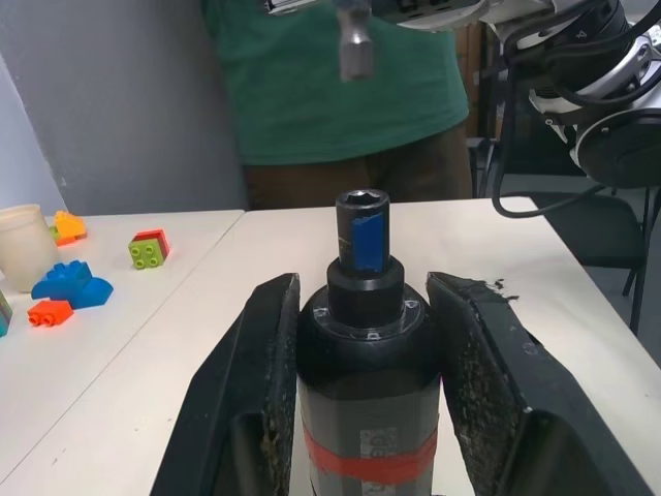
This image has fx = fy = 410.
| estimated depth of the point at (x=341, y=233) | 8 cm. |
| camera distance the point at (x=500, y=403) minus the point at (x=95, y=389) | -25 cm. |
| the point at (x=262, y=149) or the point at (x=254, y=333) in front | The point at (x=254, y=333). |
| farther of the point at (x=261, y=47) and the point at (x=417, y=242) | The point at (x=261, y=47). |
